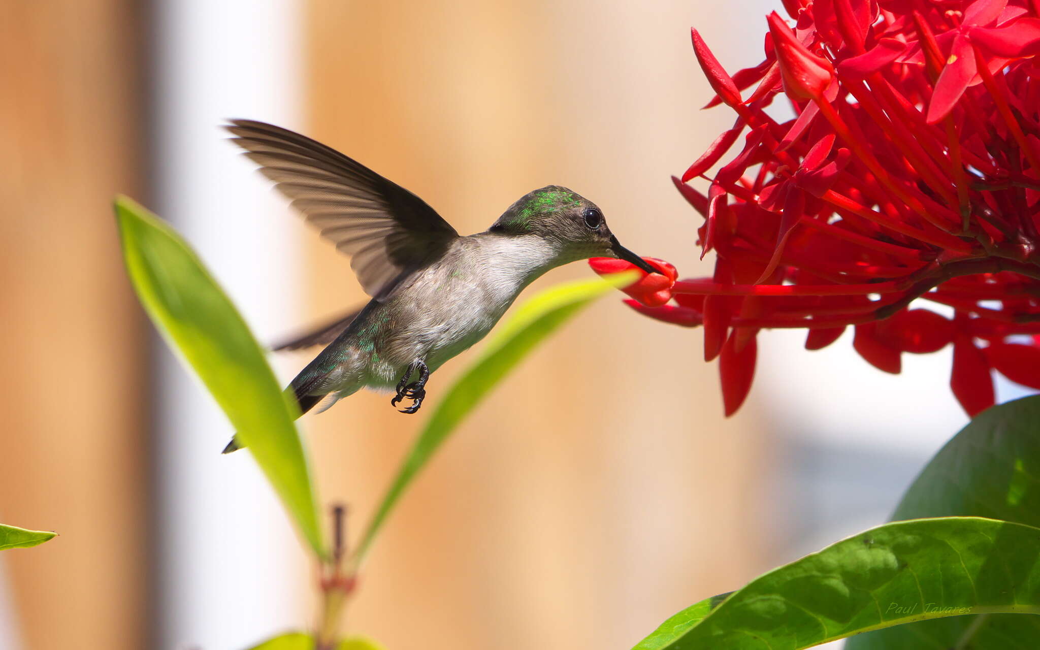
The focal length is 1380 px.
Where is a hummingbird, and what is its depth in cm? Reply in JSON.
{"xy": [414, 266], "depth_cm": 27.4}
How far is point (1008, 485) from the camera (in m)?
0.194
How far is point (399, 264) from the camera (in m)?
0.276
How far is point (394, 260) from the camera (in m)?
0.276
